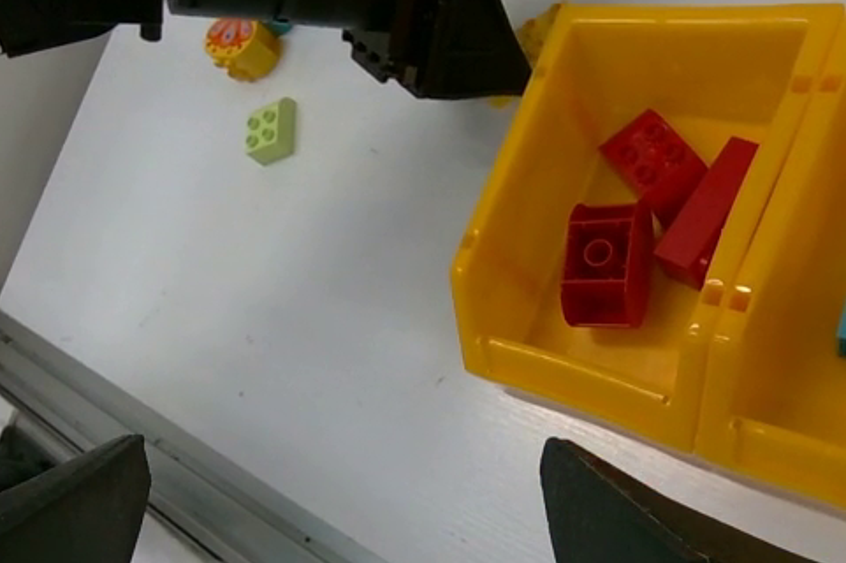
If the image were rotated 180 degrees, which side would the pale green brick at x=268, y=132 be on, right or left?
right

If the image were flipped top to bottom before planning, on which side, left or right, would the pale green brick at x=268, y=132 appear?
left

